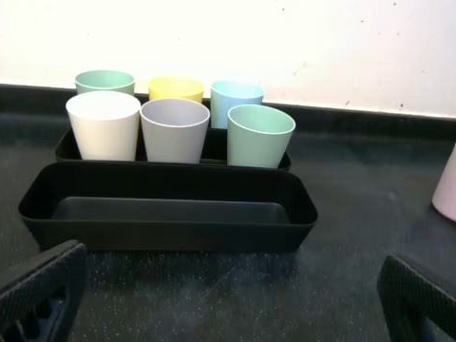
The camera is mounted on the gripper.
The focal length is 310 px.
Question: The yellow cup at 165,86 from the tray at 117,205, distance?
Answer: about 0.173 m

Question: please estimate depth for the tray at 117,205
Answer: about 0.326 m

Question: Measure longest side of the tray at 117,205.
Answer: about 0.262 m

